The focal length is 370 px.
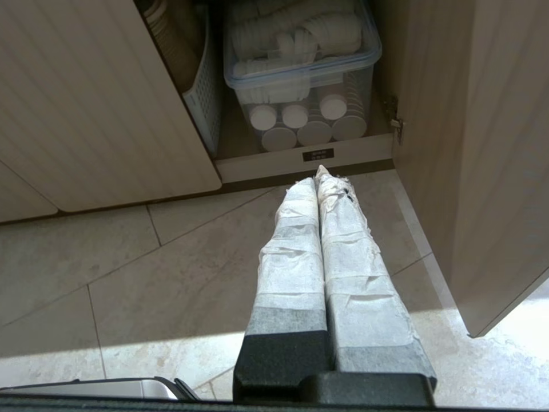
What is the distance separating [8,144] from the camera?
72.9 centimetres

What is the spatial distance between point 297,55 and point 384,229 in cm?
41.0

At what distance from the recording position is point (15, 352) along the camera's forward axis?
2.623 feet

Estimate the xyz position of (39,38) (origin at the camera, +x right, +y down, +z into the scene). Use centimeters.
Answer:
(-34.6, -24.7, 55.3)

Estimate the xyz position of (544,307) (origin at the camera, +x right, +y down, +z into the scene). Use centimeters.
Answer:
(49.8, 18.7, 65.5)

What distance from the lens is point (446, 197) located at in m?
0.577

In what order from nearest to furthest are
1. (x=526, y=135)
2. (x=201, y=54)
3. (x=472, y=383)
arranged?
(x=526, y=135), (x=472, y=383), (x=201, y=54)

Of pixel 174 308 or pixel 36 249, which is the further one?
pixel 36 249

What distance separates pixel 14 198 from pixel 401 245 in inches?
34.85

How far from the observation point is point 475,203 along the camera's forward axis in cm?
48.6

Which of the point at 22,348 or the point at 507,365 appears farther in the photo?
the point at 22,348

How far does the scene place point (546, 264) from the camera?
14.21 inches

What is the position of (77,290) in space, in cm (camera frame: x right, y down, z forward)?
(-45.1, 19.4, 86.0)

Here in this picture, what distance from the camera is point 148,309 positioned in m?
0.800

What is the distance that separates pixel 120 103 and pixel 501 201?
613 mm

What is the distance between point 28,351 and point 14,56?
593 millimetres

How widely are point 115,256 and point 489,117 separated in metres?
0.822

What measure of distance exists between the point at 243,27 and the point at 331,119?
0.933ft

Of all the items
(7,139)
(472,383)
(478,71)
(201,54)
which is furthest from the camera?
(201,54)

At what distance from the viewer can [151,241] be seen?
90.0 centimetres

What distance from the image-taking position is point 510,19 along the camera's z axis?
0.334 m

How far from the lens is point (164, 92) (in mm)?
645

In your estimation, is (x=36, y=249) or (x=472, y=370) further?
(x=36, y=249)
